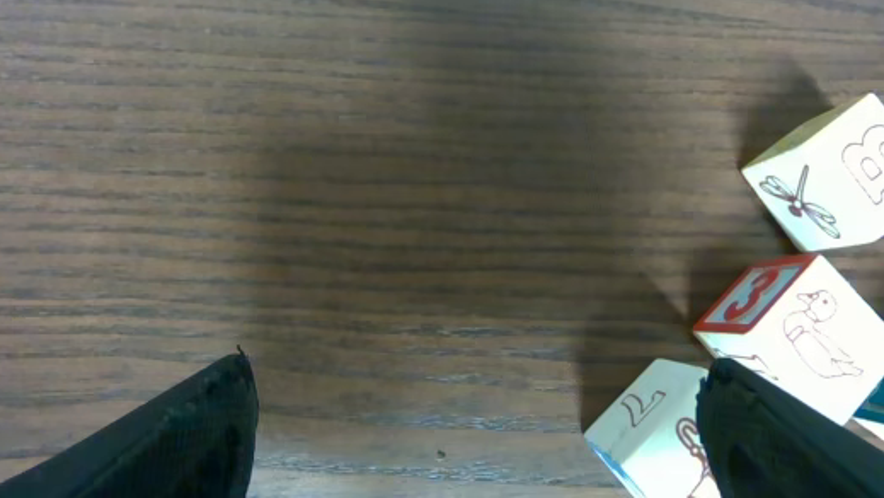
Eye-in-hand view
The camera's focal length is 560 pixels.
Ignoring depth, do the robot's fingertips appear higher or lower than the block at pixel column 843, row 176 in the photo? In the photo, the robot's fingertips appear lower than the block at pixel column 843, row 176.
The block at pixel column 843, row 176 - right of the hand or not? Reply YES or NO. YES
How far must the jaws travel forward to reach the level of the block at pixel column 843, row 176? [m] 0.061 meters from the fingertips.
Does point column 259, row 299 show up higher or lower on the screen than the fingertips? Point column 259, row 299 is higher in the 2D image.
